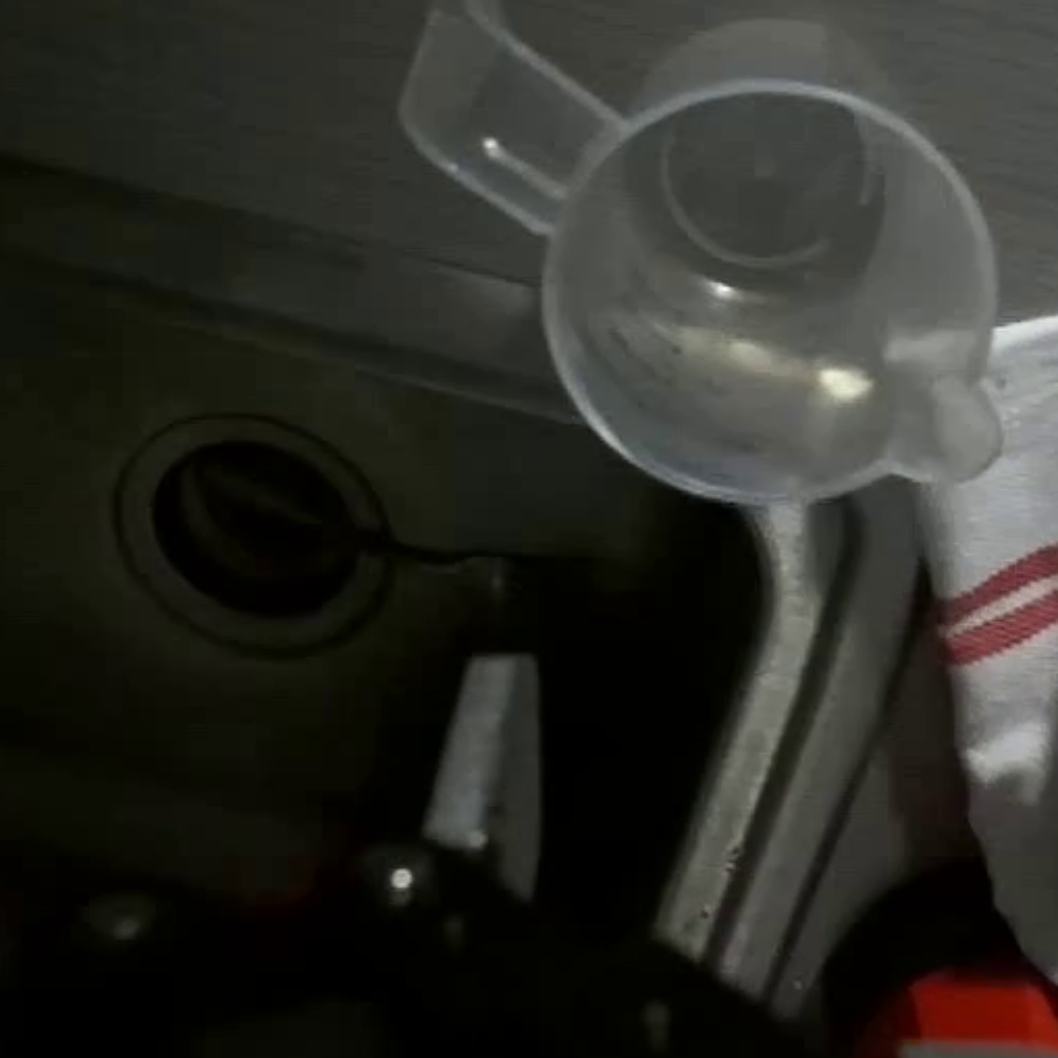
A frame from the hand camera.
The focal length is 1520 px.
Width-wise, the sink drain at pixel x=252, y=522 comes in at 0.115 metres.
